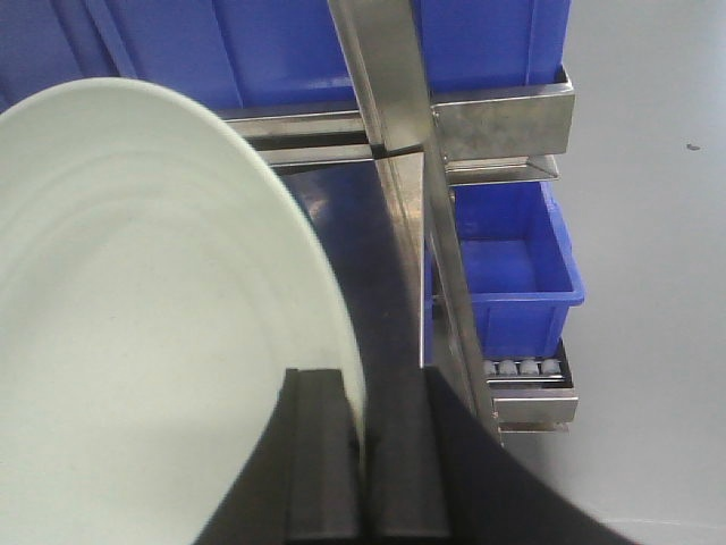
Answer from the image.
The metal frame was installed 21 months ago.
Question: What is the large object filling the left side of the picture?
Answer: A smooth, round, whitish object

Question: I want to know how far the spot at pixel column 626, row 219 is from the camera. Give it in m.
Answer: roughly 1.48 metres

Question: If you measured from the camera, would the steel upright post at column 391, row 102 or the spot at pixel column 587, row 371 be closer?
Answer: the steel upright post at column 391, row 102

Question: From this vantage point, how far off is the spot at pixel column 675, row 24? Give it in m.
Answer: roughly 2.11 metres

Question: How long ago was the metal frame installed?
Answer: 21 months ago

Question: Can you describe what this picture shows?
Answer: A large pale round object is close to the camera at the left, with blue plastic bins, a metal frame with rollers and a plain grey floor beyond it.

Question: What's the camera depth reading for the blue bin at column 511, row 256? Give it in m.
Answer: roughly 1.20 metres

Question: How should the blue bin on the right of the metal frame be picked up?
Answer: Grip it by its rim and keep it level

